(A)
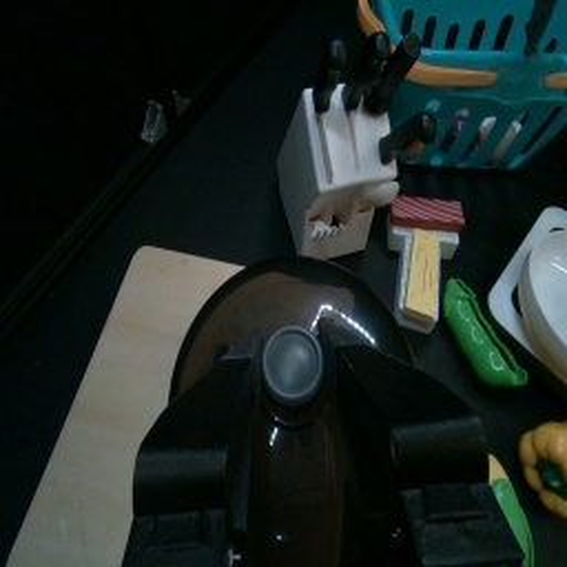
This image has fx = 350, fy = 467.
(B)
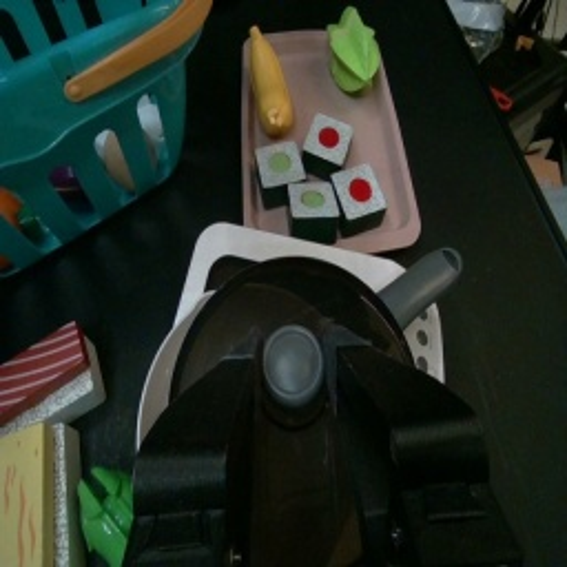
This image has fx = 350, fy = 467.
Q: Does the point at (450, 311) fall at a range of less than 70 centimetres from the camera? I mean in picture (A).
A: yes
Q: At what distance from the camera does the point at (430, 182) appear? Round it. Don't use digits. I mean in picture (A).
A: forty-one centimetres
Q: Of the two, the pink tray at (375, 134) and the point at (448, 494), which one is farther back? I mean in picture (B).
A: the pink tray at (375, 134)
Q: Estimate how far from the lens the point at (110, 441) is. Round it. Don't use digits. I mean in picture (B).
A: twenty-three centimetres
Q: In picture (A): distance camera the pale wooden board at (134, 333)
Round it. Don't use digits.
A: thirty-two centimetres
